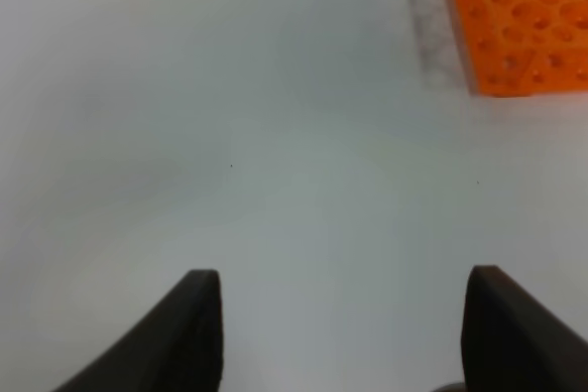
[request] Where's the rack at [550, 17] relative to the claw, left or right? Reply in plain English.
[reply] For the rack at [550, 17], it's right.
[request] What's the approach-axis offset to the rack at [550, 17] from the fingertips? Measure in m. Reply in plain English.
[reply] 0.370 m in the pointing direction.
